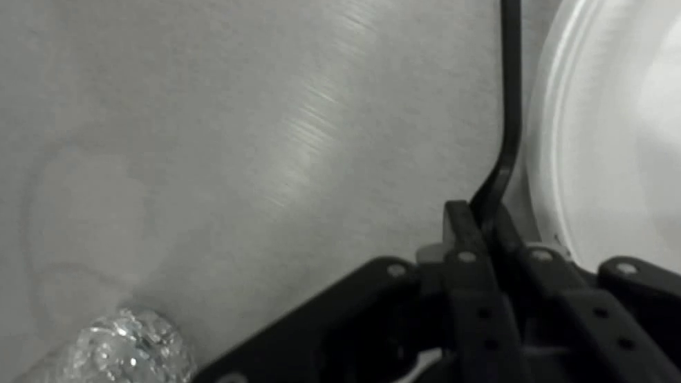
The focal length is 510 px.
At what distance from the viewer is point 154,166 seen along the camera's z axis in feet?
0.848

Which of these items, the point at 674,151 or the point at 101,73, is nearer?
the point at 674,151

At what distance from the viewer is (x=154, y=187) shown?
263 mm

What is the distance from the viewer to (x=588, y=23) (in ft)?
0.511

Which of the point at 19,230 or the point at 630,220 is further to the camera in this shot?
the point at 19,230

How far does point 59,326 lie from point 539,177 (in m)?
0.291

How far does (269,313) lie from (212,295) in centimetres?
3.3

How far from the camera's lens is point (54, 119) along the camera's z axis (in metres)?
0.270

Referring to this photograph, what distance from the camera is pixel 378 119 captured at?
211 millimetres

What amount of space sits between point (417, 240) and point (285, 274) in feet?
0.230

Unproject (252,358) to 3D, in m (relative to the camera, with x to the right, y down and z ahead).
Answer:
(-0.016, 0.030, 0.095)

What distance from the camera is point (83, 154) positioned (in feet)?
0.891

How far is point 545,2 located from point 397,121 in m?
0.072

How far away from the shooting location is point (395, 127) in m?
0.209

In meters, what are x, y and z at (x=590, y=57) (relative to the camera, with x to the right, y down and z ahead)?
(0.084, -0.045, 0.163)

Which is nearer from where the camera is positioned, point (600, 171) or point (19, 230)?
point (600, 171)

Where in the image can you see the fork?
(511, 43)

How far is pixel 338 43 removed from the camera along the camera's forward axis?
0.206 m
